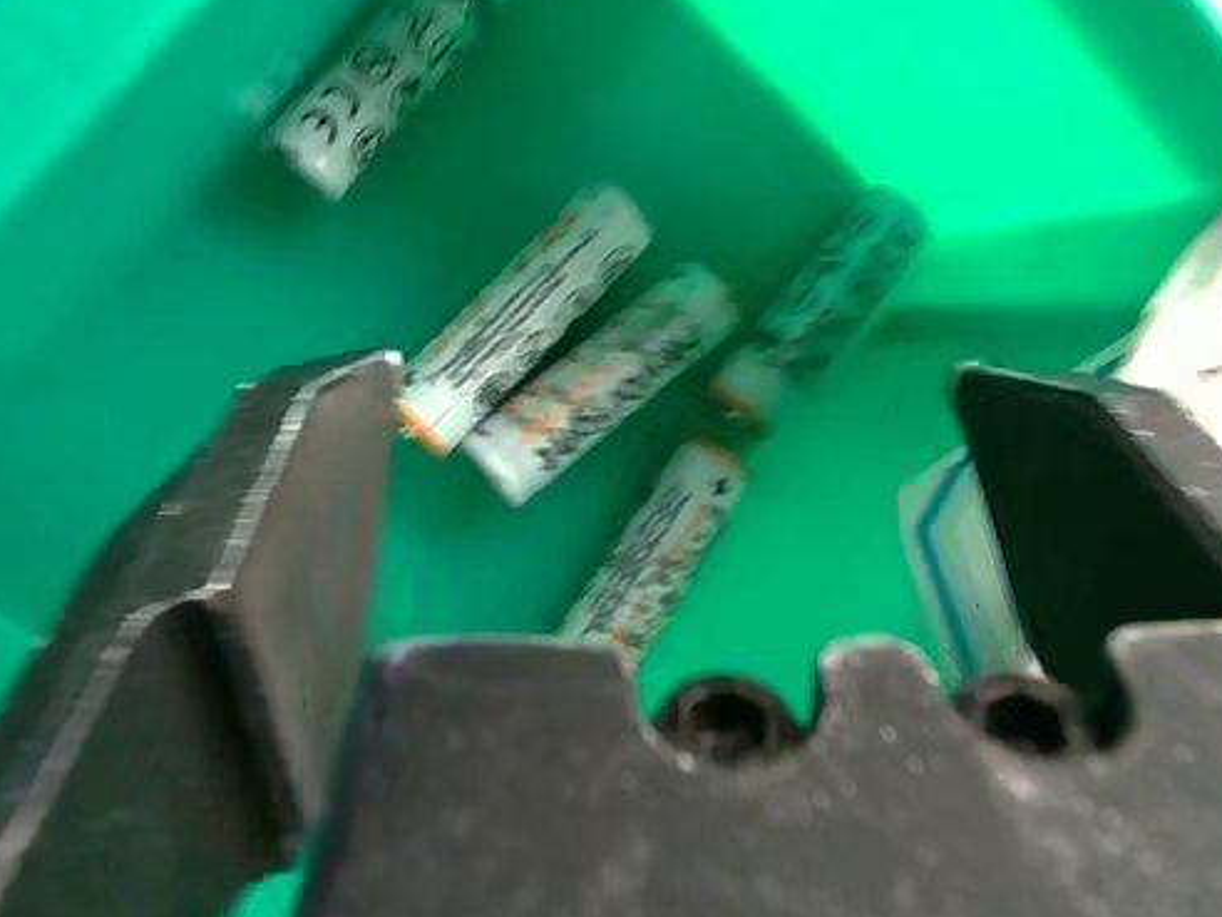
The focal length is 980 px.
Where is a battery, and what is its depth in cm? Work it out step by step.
Pixel: (463, 376)
Endpoints: (407, 430), (632, 205)
Span in pixels = √((632 − 407)² + (430 − 205)²) = 318 px
True span ≈ 7.3 cm
Depth = focal length × true span / span in pixels = 980 × 7.3 / 318 = 22.5 cm
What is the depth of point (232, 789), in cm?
6.4
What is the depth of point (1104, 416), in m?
0.076
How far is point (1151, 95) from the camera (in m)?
0.169
